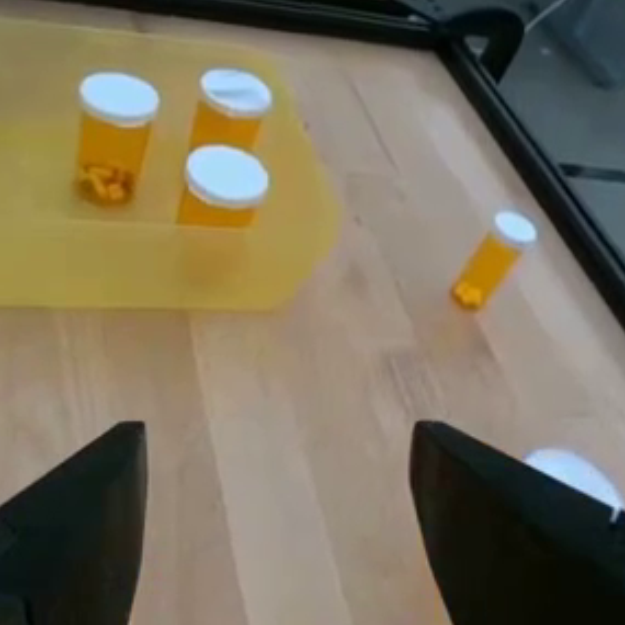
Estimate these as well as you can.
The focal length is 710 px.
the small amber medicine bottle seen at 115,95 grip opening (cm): 3.9
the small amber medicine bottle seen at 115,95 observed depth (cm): 39.8
